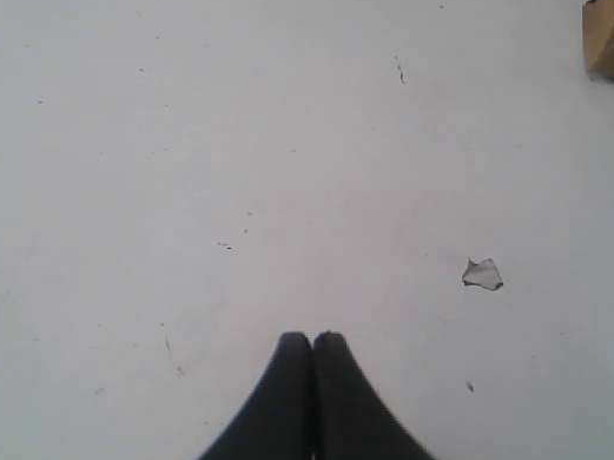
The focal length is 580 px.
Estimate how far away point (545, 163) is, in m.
0.39
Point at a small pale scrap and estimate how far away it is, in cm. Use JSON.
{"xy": [482, 275], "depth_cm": 31.3}
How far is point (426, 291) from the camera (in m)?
0.30
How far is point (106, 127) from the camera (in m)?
0.41
